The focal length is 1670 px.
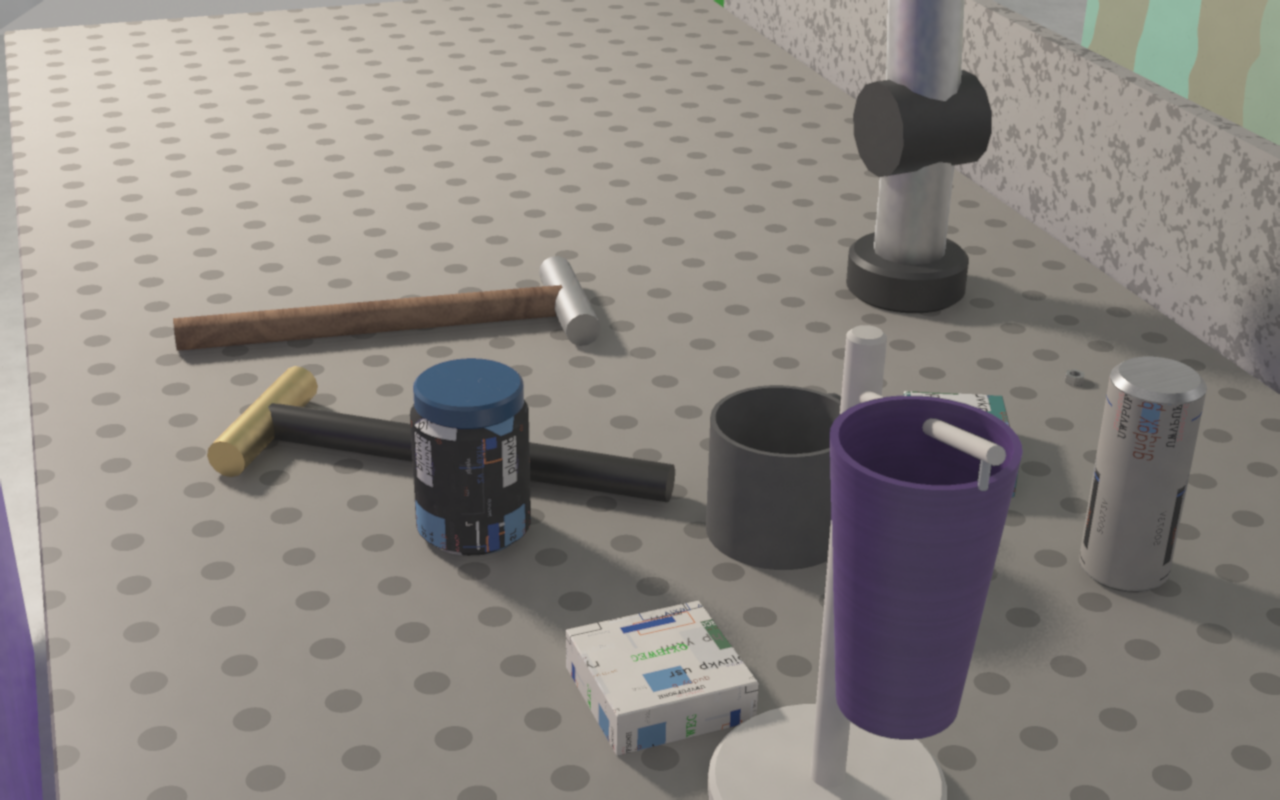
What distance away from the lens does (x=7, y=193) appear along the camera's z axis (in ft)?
12.785

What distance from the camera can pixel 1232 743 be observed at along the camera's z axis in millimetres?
870

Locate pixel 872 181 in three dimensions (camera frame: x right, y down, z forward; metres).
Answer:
(0.220, -0.206, 1.576)

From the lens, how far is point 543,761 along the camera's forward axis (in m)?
0.850

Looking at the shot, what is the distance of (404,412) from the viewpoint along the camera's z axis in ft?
3.834

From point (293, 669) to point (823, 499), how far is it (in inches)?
12.59

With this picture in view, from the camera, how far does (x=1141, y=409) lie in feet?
3.052

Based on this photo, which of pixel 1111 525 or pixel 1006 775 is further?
pixel 1111 525

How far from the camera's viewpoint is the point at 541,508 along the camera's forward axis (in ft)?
3.481

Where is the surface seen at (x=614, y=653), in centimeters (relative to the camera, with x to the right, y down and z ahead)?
(-1.4, 13.5, 88.6)

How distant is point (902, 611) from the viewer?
58.7 cm

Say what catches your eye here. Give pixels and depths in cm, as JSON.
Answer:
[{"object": "hammer", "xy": [393, 442], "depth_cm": 109.5}, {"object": "can", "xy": [1141, 472], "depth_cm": 94.6}]

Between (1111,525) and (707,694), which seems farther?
(1111,525)

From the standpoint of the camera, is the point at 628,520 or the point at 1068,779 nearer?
the point at 1068,779

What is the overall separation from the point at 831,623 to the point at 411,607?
294 mm

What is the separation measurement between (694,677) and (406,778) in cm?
15.6

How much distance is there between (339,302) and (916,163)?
18.25 inches

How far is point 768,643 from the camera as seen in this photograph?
0.940 meters
